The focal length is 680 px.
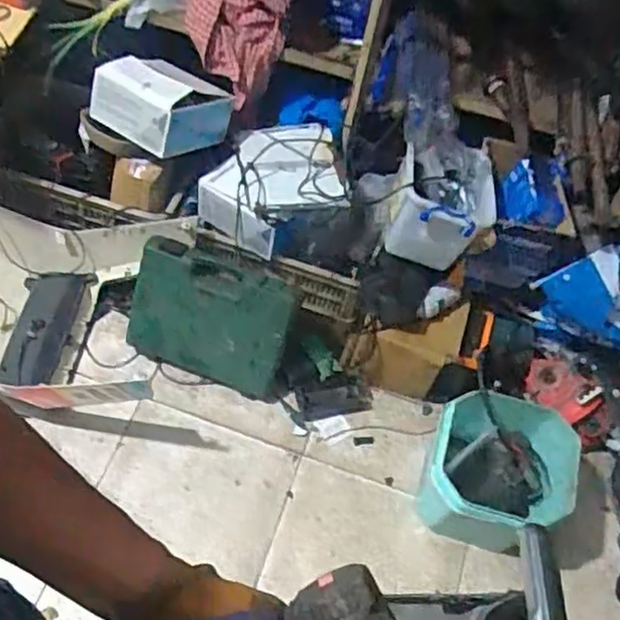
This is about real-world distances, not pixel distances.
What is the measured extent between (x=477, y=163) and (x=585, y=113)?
21.5 centimetres

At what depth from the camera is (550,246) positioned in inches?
57.68

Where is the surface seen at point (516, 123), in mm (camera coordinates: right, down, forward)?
(419, -379, 1522)

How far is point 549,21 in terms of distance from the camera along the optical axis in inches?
59.79

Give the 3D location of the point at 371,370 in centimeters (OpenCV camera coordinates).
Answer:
(13.9, 14.5, 161.3)

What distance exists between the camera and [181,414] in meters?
1.565

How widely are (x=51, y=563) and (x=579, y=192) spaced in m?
1.383

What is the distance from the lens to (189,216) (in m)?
1.526

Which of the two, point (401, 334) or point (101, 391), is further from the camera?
point (401, 334)

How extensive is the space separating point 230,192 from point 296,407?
511mm

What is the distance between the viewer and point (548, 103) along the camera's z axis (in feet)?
4.895

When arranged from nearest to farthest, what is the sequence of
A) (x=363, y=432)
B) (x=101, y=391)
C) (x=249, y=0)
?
(x=101, y=391), (x=249, y=0), (x=363, y=432)

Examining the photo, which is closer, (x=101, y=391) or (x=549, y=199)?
(x=101, y=391)

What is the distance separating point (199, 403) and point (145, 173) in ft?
1.760

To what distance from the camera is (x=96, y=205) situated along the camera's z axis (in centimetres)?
153.4

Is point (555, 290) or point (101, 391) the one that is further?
point (555, 290)

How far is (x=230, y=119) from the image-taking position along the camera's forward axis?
5.228 feet

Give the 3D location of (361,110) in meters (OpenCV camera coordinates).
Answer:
(0.099, -0.408, 1.487)

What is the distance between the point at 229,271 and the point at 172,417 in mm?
365

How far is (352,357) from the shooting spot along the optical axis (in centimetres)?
161.0

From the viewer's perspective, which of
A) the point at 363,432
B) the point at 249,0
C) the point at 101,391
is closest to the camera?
the point at 101,391

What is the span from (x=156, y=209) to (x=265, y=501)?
706 millimetres

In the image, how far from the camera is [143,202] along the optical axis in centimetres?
152.0
